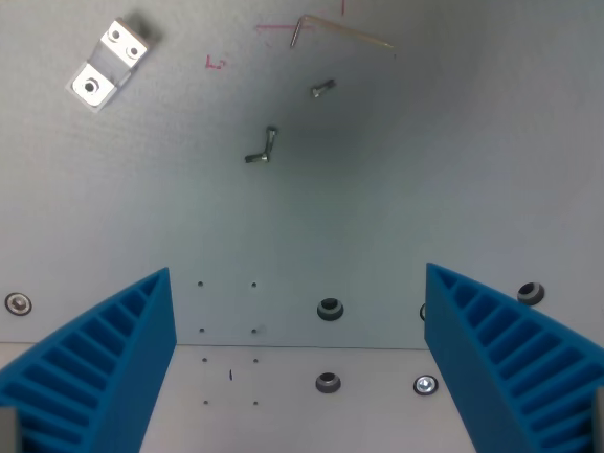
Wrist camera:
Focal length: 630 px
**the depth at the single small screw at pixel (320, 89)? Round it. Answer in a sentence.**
From the viewpoint of this photo, the single small screw at pixel (320, 89) is 0.38 meters away.

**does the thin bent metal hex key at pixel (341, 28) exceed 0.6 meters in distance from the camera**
No.

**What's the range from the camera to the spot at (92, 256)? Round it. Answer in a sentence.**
In camera coordinates, the spot at (92, 256) has a depth of 0.42 meters.

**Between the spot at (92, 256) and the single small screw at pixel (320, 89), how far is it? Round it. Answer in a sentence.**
Measured in 3D, the distance from the single small screw at pixel (320, 89) to the spot at (92, 256) is 0.18 meters.

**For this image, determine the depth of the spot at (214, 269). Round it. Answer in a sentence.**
From the look of it, the spot at (214, 269) is 0.42 meters from the camera.

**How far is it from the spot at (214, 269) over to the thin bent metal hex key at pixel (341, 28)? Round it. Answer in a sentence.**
The distance of the spot at (214, 269) from the thin bent metal hex key at pixel (341, 28) is about 0.17 meters.

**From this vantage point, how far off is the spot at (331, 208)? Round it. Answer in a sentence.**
The distance between the lens and the spot at (331, 208) is 0.41 meters.

